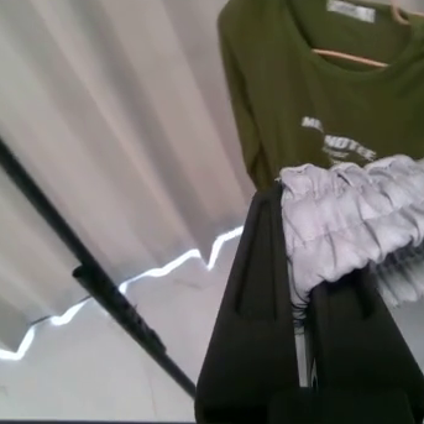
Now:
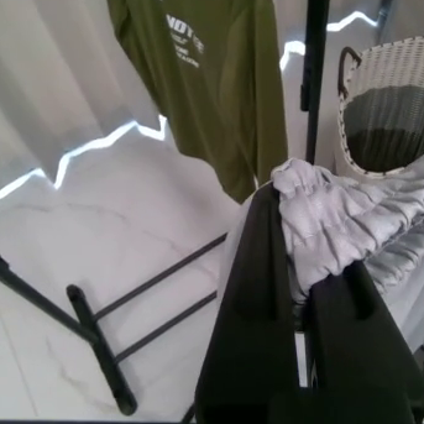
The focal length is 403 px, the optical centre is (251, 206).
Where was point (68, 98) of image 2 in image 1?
[226, 188]
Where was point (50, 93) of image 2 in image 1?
[212, 184]
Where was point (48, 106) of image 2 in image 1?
[209, 196]
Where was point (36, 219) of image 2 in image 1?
[189, 296]
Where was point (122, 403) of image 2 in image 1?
out of view
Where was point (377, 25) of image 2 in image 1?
out of view
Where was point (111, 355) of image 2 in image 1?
out of view
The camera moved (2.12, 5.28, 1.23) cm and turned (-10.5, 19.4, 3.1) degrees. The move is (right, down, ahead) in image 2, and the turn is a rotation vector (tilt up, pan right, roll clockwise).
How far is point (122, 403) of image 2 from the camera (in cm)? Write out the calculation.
In image 1: out of view, so can't triangulate
Estimated depth ~ 96.9 cm
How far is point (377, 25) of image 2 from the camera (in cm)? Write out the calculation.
In image 1: out of view, so can't triangulate
Estimated depth ~ 187.2 cm
